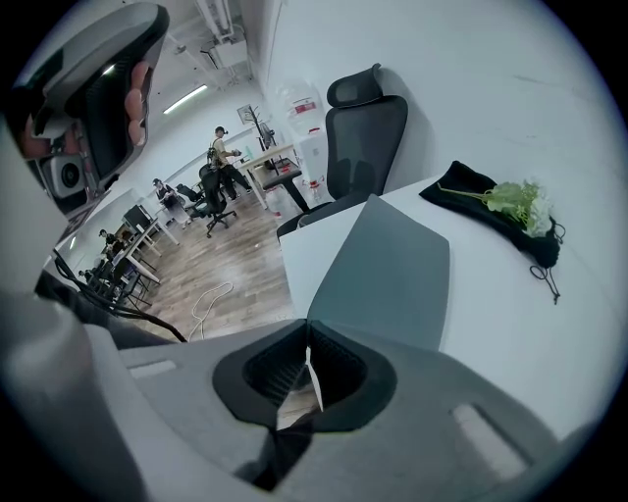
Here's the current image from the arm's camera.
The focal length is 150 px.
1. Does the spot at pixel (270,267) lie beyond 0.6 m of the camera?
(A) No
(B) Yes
(B)
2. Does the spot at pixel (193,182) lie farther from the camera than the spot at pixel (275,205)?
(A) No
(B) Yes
(B)
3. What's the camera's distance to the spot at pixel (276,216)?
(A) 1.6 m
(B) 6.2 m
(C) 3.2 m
(A)
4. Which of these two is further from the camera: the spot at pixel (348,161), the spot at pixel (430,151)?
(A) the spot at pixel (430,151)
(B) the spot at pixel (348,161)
(B)
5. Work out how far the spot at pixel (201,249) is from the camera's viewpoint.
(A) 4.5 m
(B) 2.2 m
(B)
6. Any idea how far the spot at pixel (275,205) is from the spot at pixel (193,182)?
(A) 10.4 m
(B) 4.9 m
(B)
